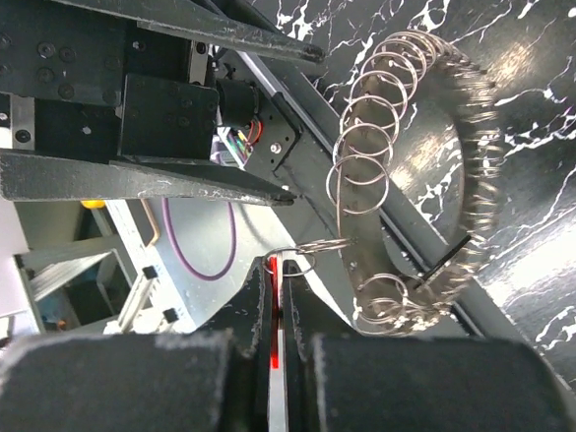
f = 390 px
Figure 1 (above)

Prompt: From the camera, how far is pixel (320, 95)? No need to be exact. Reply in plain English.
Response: 18 inches.

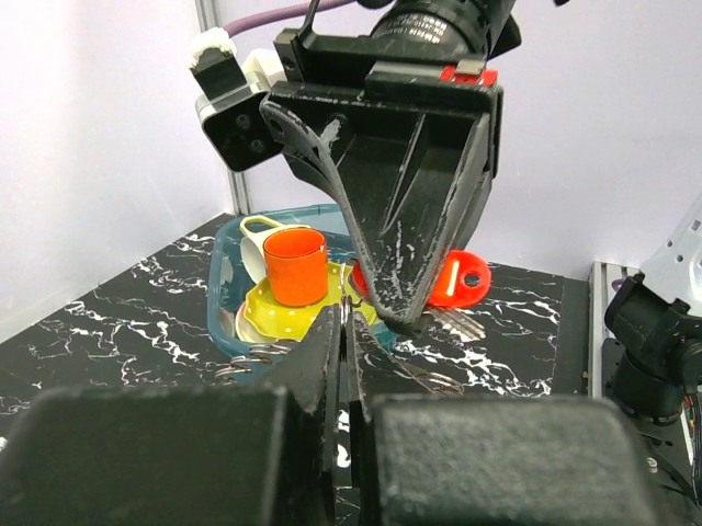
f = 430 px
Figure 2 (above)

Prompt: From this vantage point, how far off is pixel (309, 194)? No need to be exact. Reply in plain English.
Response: The depth is 35 inches.

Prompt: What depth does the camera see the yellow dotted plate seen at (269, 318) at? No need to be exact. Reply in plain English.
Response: Depth: 23 inches.

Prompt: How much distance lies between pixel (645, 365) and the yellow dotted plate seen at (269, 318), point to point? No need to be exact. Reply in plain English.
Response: They're about 17 inches apart.

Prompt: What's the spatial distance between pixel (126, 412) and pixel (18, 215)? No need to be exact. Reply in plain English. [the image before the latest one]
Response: approx 116 inches

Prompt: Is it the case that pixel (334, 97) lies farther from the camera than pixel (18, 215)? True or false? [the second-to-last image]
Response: false

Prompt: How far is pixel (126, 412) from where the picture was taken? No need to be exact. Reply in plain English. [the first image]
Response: It's about 1 inch away.

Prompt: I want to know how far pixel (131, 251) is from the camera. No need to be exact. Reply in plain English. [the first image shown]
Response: Roughly 35 inches.

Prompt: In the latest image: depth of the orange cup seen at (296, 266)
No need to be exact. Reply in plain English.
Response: 22 inches.

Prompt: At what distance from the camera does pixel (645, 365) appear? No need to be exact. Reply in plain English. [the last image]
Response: 16 inches, roughly.

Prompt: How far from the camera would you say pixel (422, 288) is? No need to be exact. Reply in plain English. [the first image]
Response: Close to 7 inches.

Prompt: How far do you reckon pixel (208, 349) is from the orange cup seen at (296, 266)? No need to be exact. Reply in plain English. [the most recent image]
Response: Just about 6 inches.

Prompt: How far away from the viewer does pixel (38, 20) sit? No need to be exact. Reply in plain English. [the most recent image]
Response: Depth: 22 inches.

